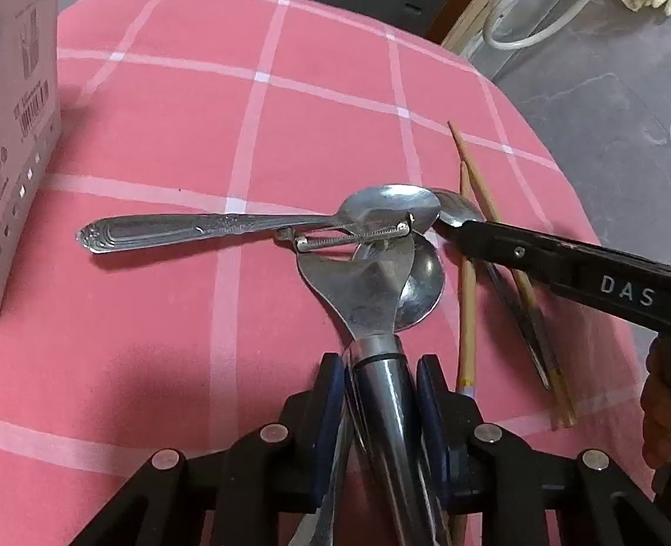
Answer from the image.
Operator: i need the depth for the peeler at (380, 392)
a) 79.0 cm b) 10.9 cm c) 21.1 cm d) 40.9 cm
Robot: b)
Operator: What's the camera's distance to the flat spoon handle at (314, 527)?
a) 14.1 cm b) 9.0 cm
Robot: b)
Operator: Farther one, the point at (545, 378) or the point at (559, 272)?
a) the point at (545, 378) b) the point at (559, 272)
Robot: a)
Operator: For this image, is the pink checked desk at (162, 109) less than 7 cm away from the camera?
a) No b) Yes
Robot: a)
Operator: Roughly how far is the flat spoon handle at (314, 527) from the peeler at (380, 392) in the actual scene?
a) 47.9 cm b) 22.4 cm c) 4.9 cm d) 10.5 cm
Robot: c)
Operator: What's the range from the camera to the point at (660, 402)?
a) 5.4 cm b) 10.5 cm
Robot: b)
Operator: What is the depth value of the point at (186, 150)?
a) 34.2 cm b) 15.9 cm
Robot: b)
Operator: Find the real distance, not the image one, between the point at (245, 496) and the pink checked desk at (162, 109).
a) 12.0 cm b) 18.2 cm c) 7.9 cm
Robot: b)
